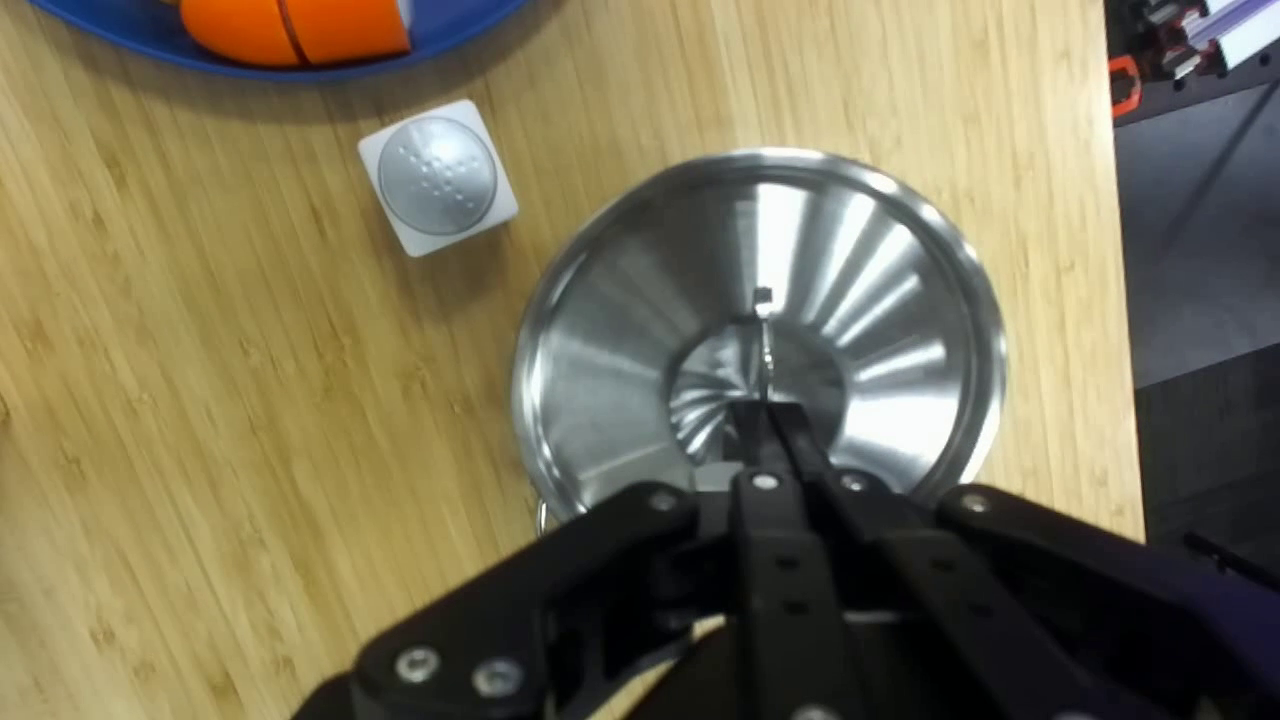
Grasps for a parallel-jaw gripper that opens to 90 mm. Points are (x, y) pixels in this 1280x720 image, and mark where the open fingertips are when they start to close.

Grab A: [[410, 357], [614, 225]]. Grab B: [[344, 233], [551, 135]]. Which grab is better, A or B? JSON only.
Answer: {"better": "B", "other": "misses"}

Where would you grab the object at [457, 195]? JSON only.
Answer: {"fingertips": [[356, 215], [534, 143]]}

